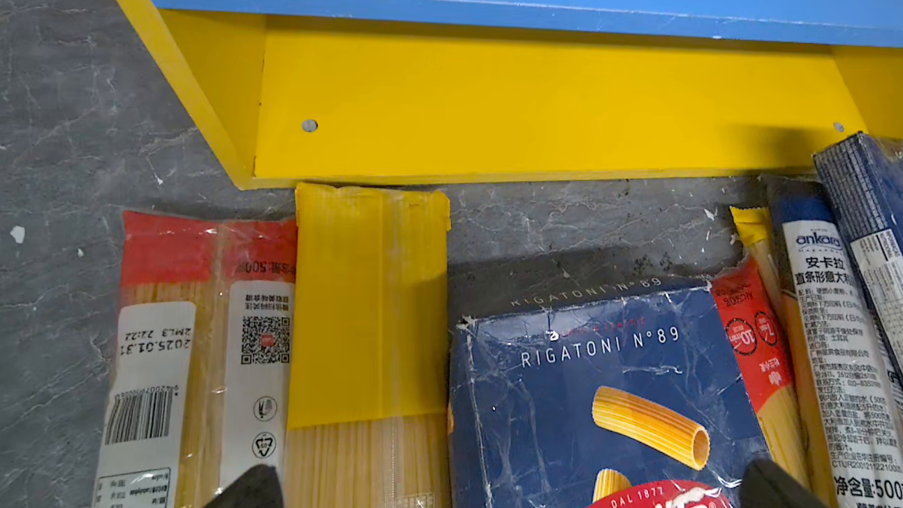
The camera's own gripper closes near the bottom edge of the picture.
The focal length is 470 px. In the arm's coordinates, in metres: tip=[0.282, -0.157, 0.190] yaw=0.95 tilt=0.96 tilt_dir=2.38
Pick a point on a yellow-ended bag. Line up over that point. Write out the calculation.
Yellow-ended bag: at (369, 337)
Spot straight below the gripper: (455, 498)
Gap right in the image ≈ -0.046 m
Gap up in the image ≈ 0.069 m
Image right, in the arm's axes = (cos(yaw), sin(yaw)) = (cos(0.95), sin(0.95)) = (0.582, 0.813)
Image up, in the arm's axes = (-sin(yaw), cos(yaw)) = (-0.813, 0.582)
Move = gap right * image right + gap up * image up = -0.046 * (0.582, 0.813) + 0.069 * (-0.813, 0.582) = (-0.083, 0.003) m
Goal = tip + move = (0.282, -0.157) + (-0.083, 0.003) = (0.199, -0.154) m
Distance to move = sqrt((-0.083)^2 + 0.003^2) = 0.083 m
Lined up already (within 0.02 m)? 0.083 >= 0.02, so no
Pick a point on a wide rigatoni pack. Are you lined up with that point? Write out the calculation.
Wide rigatoni pack: at (605, 445)
Spot straight below the gripper: (455, 498)
Gap right in the image ≈ 0.068 m
Gap up in the image ≈ 0.019 m
Image right, in the arm's axes = (cos(yaw), sin(yaw)) = (cos(0.95), sin(0.95)) = (0.582, 0.813)
Image up, in the arm's axes = (-sin(yaw), cos(yaw)) = (-0.813, 0.582)
Move = gap right * image right + gap up * image up = 0.068 * (0.582, 0.813) + 0.019 * (-0.813, 0.582) = (0.024, 0.066) m
Goal = tip + move = (0.282, -0.157) + (0.024, 0.066) = (0.306, -0.091) m
Distance to move = sqrt(0.024^2 + 0.066^2) = 0.070 m
Lined up (within 0.02 m)? 0.070 >= 0.02, so no
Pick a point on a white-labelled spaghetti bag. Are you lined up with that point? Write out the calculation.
White-labelled spaghetti bag: at (853, 373)
Spot straight below the gripper: (455, 498)
Gap right in the image ≈ 0.218 m
Gap up in the image ≈ 0.054 m
Image right, in the arm's axes = (cos(yaw), sin(yaw)) = (cos(0.95), sin(0.95)) = (0.582, 0.813)
Image up, in the arm's axes = (-sin(yaw), cos(yaw)) = (-0.813, 0.582)
Move = gap right * image right + gap up * image up = 0.218 * (0.582, 0.813) + 0.054 * (-0.813, 0.582) = (0.083, 0.209) m
Goal = tip + move = (0.282, -0.157) + (0.083, 0.209) = (0.365, 0.052) m
Distance to move = sqrt(0.083^2 + 0.209^2) = 0.225 m
Lined up (within 0.02 m)? 0.225 >= 0.02, so no
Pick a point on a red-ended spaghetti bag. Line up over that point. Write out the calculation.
Red-ended spaghetti bag: at (169, 380)
Spot straight below the gripper: (455, 498)
Gap right in the image ≈ -0.131 m
Gap up in the image ≈ 0.046 m
Image right, in the arm's axes = (cos(yaw), sin(yaw)) = (cos(0.95), sin(0.95)) = (0.582, 0.813)
Image up, in the arm's axes = (-sin(yaw), cos(yaw)) = (-0.813, 0.582)
Move = gap right * image right + gap up * image up = -0.131 * (0.582, 0.813) + 0.046 * (-0.813, 0.582) = (-0.114, -0.080) m
Goal = tip + move = (0.282, -0.157) + (-0.114, -0.080) = (0.168, -0.237) m
Distance to move = sqrt((-0.114)^2 + (-0.080)^2) = 0.139 m
Lined up already (within 0.02 m)? 0.139 >= 0.02, so no
